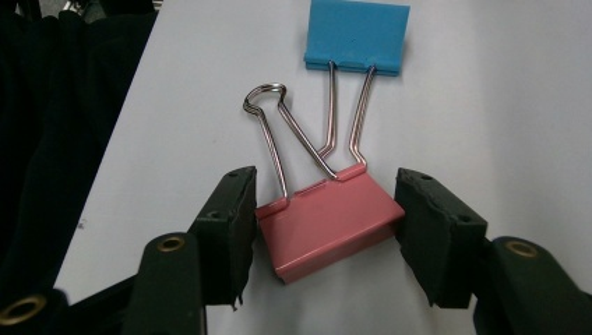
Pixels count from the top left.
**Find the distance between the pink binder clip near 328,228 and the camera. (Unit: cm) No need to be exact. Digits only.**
8

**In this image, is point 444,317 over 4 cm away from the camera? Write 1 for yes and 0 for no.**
1

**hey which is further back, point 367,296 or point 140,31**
point 140,31

